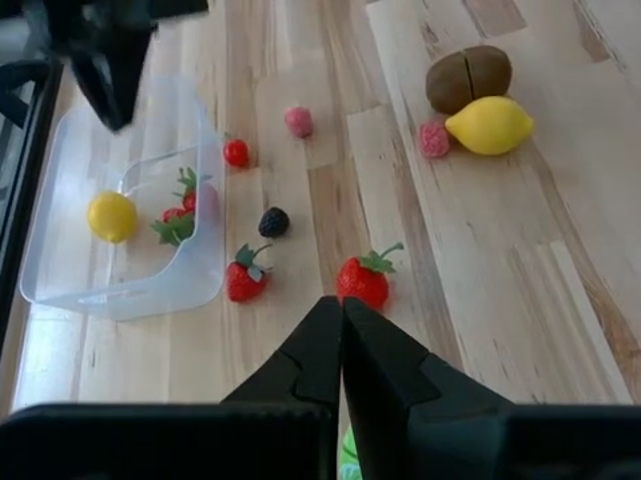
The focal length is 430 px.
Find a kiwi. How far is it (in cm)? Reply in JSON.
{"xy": [469, 75], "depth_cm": 32.8}
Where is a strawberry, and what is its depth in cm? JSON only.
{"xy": [246, 275], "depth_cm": 33.5}
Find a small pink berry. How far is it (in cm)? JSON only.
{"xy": [433, 132], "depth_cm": 34.1}
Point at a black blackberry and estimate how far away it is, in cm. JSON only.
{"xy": [273, 227], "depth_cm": 35.0}
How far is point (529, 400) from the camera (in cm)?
25.9
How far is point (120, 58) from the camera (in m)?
0.30
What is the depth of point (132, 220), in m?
0.40
